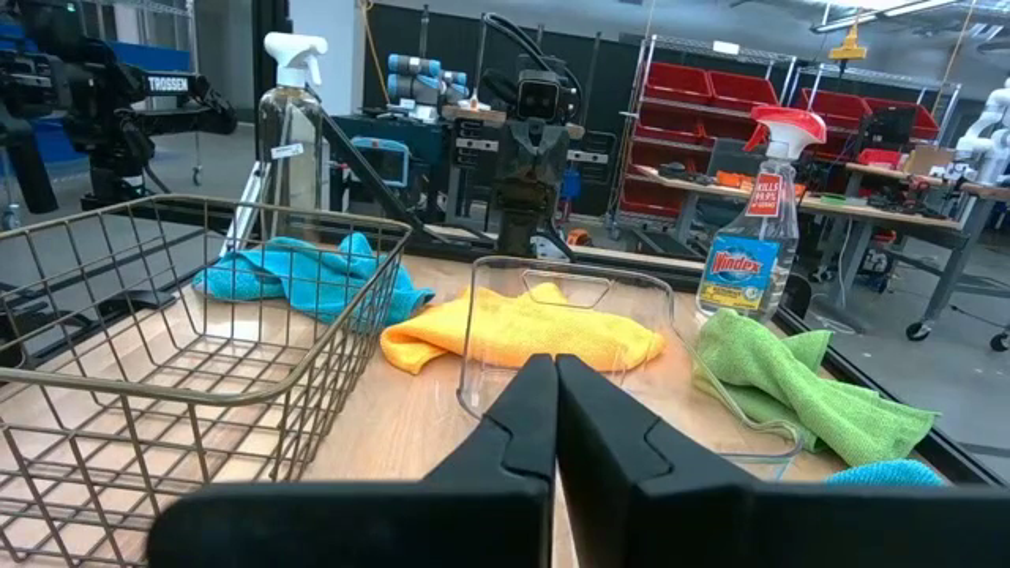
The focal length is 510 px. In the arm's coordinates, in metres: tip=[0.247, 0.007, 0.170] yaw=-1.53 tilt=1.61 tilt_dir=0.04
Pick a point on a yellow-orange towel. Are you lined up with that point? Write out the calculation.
Yellow-orange towel: at (527, 324)
Spot straight below the gripper: below the picture
Offset right in the picture ≈ 0.030 m
Offset up in the picture ≈ 0.378 m
Picture right, in the arm's axes = (cos(yaw), sin(yaw)) = (cos(-1.53), sin(-1.53)) = (0.041, -0.999)
Picture up, in the arm's axes = (-sin(yaw), cos(yaw)) = (0.999, 0.041)
Move = offset right · picture right + offset up · picture up = 0.030 · (0.041, -0.999) + 0.378 · (0.999, 0.041) = (0.379, -0.014) m
Goal = tip + move = (0.247, 0.007) + (0.379, -0.014) = (0.626, -0.007) m
Length of the move = √(0.379² + (-0.014)²) = 0.379 m
Lined up (within 0.02 m)? 0.379 ≥ 0.02, so no
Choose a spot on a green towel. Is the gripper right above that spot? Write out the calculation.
Green towel: at (840, 415)
Spot straight below the gripper: below the picture
Offset right in the picture ≈ 0.284 m
Offset up in the picture ≈ 0.262 m
Picture right, in the arm's axes = (cos(yaw), sin(yaw)) = (cos(-1.53), sin(-1.53)) = (0.041, -0.999)
Picture up, in the arm's axes = (-sin(yaw), cos(yaw)) = (0.999, 0.041)
Move = offset right · picture right + offset up · picture up = 0.284 · (0.041, -0.999) + 0.262 · (0.999, 0.041) = (0.273, -0.273) m
Goal = tip + move = (0.247, 0.007) + (0.273, -0.273) = (0.520, -0.266) m
Length of the move = √(0.273² + (-0.273)²) = 0.386 m
Lined up (within 0.02 m)? 0.386 ≥ 0.02, so no
